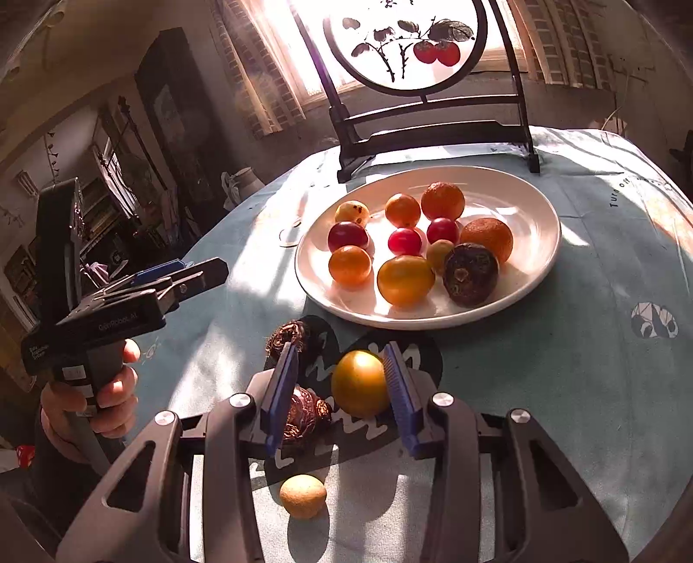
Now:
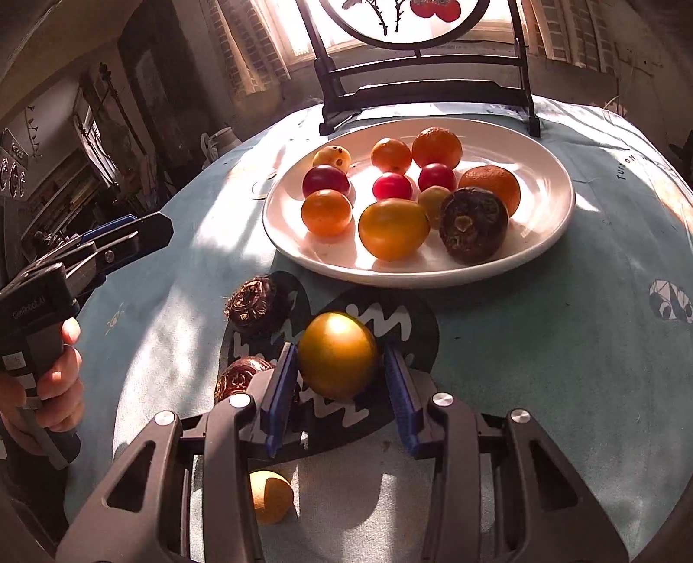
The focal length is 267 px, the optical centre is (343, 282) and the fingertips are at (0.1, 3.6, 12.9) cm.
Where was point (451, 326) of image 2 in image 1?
[452, 358]
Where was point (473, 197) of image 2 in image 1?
[469, 252]
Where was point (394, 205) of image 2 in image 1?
[406, 262]
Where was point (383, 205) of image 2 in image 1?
[397, 261]
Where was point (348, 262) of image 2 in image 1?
[369, 308]
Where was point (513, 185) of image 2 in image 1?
[505, 235]
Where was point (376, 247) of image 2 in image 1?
[391, 296]
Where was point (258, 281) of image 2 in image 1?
[294, 324]
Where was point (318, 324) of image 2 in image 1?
[347, 360]
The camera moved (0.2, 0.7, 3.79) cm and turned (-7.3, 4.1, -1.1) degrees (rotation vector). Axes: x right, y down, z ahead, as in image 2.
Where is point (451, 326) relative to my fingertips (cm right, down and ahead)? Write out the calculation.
In image 1: (452, 358)
Lens distortion: too large to triangulate
Estimated depth ≈ 13.2 cm
Right of the camera ≈ 5.7 cm
Down from the camera ≈ 2.3 cm
From the fingertips = (right, down, depth) − fingertips = (5.7, 2.3, 13.2) − (0.1, 3.6, 12.9) = (5.6, -1.3, 0.3) cm
Between the fingers? no
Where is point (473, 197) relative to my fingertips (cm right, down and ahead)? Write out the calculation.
In image 1: (469, 252)
Lens distortion: too large to triangulate
Estimated depth ≈ 13.0 cm
Right of the camera ≈ 7.2 cm
Down from the camera ≈ -4.7 cm
From the fingertips = (right, down, depth) − fingertips = (7.2, -4.7, 13.0) − (0.1, 3.6, 12.9) = (7.1, -8.3, 0.1) cm
Between the fingers? no
